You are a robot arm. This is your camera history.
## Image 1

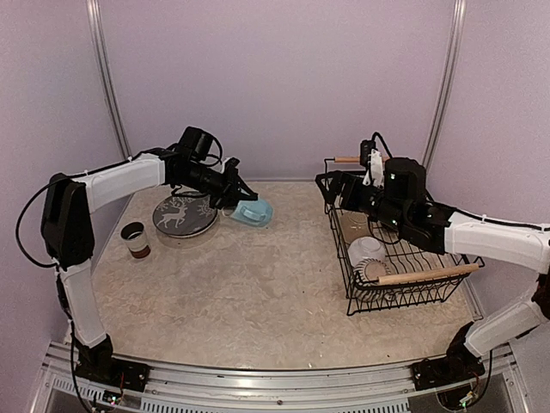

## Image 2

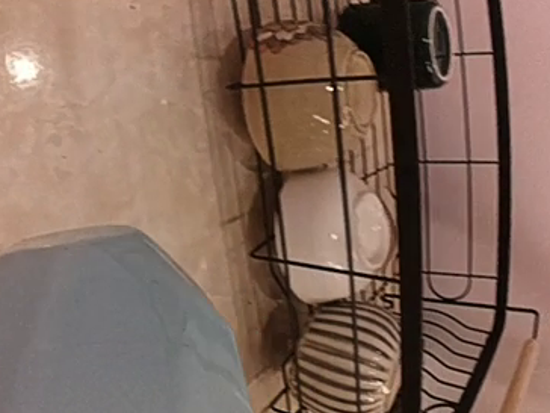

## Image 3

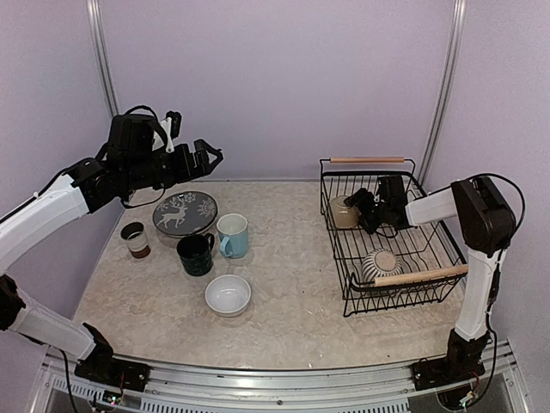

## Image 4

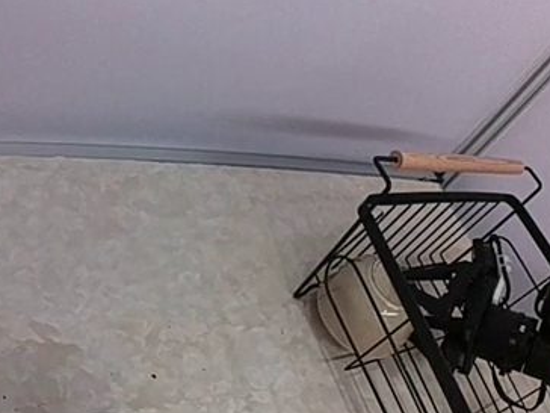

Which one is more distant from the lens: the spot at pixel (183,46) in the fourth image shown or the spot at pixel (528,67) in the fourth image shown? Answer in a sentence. When the spot at pixel (183,46) in the fourth image shown and the spot at pixel (528,67) in the fourth image shown are compared by camera distance, the farther is the spot at pixel (528,67) in the fourth image shown.
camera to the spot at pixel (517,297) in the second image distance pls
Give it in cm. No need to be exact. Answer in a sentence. The range from the camera to the spot at pixel (517,297) in the second image is 71 cm.
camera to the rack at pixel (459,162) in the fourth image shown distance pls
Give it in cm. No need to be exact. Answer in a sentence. The range from the camera to the rack at pixel (459,162) in the fourth image shown is 53 cm.
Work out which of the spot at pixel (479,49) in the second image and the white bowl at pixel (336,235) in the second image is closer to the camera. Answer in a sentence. Comparing the spot at pixel (479,49) in the second image with the white bowl at pixel (336,235) in the second image, the nearer to the camera is the white bowl at pixel (336,235) in the second image.
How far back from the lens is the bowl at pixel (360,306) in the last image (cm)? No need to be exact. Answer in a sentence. From where the picture was taken, the bowl at pixel (360,306) in the last image is about 53 cm away.
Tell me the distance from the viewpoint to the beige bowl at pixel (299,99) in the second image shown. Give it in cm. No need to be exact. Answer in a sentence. From where the picture was taken, the beige bowl at pixel (299,99) in the second image shown is about 34 cm away.
